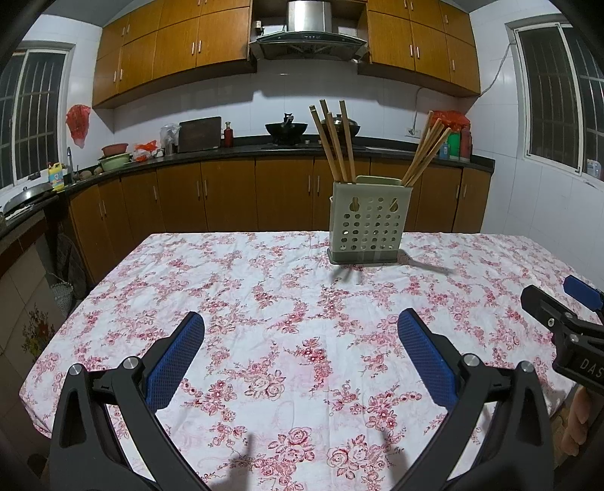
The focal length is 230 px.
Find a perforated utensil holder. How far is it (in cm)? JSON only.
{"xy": [368, 217], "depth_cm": 37.0}
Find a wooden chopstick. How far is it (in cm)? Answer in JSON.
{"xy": [353, 169], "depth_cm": 32.1}
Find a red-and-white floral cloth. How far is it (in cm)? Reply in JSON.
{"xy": [301, 391], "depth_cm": 19.0}
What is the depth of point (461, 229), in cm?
166.7
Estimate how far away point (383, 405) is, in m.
0.17
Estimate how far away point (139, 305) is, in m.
0.28
